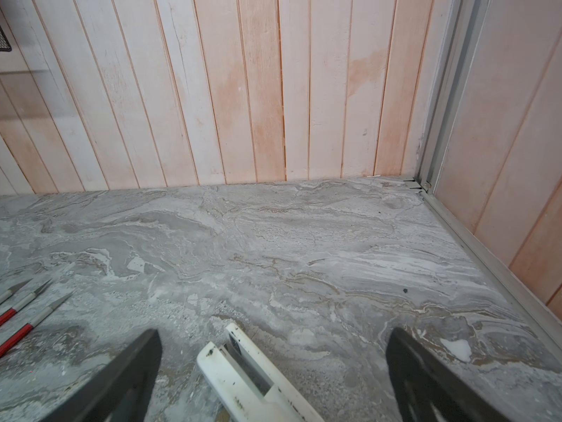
I want the one farther from the camera, the point at <237, 150> or the point at <378, 390>. Reply in plain English. I think the point at <237, 150>.
From the camera, how far is the point at <136, 299> (cm)? Reply in plain English. That's 27.4 cm.
What's the additional depth of the point at <193, 83> compared with the point at <535, 336> (cm)? Reply in plain English. It's 23.8 cm deeper.
